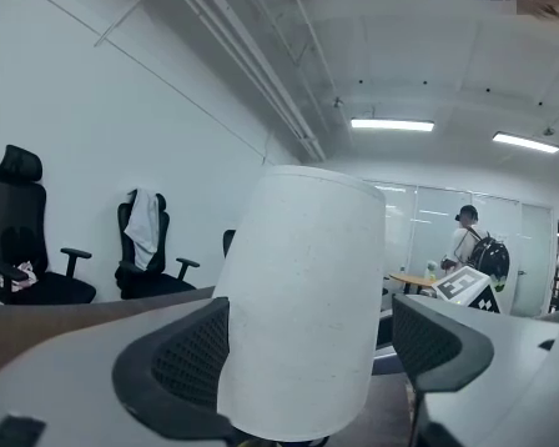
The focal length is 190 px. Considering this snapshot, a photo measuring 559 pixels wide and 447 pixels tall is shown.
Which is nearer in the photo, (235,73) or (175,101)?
(175,101)

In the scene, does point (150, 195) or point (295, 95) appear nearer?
point (150, 195)

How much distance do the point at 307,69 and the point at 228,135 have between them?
1.81 meters

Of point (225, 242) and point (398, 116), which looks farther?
point (398, 116)

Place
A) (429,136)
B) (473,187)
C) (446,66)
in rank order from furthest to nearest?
1. (429,136)
2. (473,187)
3. (446,66)

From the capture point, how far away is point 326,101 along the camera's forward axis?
2.96 meters

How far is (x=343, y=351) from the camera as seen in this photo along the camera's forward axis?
0.10 metres

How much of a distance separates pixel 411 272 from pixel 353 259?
369.3 cm

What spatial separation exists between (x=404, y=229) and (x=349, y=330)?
3666 millimetres

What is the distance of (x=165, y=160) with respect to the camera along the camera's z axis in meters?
1.63

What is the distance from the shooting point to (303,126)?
106.70 inches

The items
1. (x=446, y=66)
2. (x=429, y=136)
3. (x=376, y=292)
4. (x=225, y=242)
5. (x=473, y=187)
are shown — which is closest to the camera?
(x=376, y=292)

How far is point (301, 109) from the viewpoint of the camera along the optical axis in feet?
10.48

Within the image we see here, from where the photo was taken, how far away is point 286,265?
0.10 m

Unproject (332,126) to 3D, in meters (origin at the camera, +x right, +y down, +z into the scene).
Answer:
(1.150, -2.182, 3.792)

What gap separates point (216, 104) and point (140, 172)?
117.4 cm

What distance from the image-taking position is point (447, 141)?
8.680 ft

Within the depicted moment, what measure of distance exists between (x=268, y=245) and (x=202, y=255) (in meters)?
2.26

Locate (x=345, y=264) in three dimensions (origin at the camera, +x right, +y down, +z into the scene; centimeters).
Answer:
(3.7, 2.4, 10.4)

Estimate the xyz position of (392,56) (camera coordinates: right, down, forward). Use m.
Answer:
(1.523, -2.374, 1.779)

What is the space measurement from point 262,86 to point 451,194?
11.947ft

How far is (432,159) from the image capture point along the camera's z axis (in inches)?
110.30

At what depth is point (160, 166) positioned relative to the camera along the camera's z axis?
160.5 centimetres
